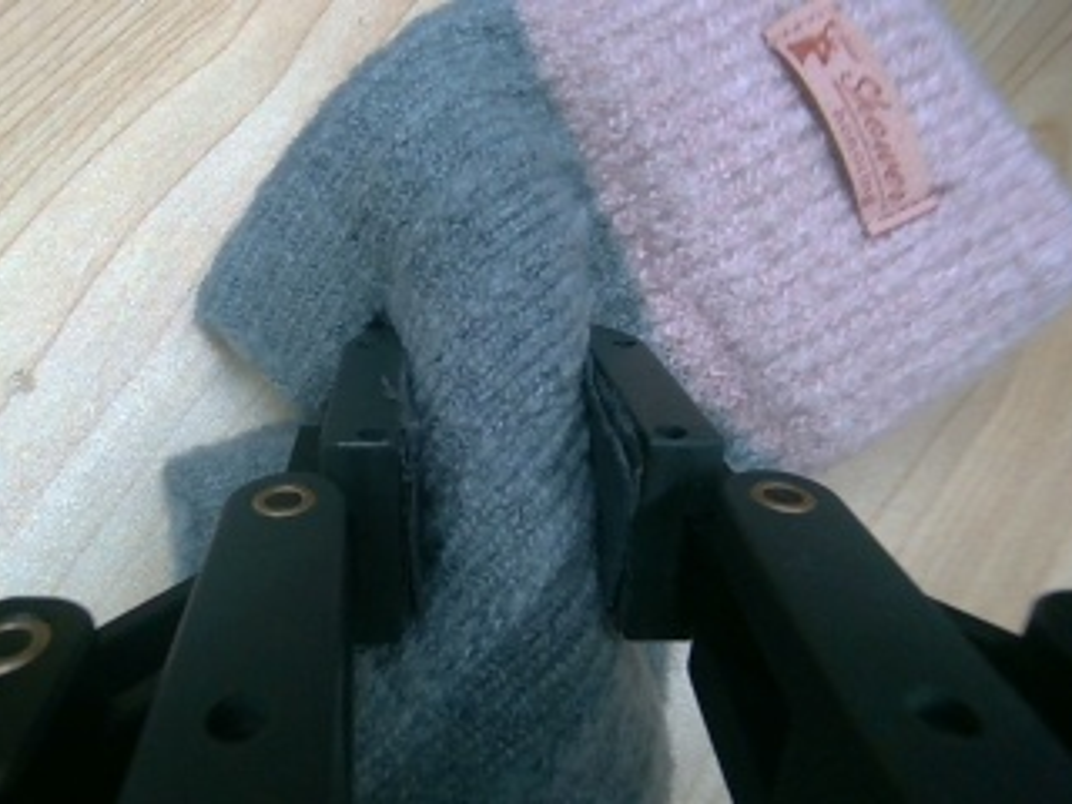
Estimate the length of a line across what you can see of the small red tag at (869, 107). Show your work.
Actual span ≈ 1.1 cm
Endpoints: (828, 129), (896, 93)
Span in pixels = √((896 − 828)² + (129 − 93)²) = 77 px
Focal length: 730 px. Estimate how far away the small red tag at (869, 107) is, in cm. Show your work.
Depth = focal length × actual span ÷ span in pixels = 730 × 1.1 ÷ 77 = 10.4 cm
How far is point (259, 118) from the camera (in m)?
0.14
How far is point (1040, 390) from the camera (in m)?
0.13
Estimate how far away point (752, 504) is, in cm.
7.2
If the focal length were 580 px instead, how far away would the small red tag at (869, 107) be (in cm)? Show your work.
Depth = focal length × actual span ÷ span in pixels = 580 × 1.1 ÷ 77 = 8.3 cm
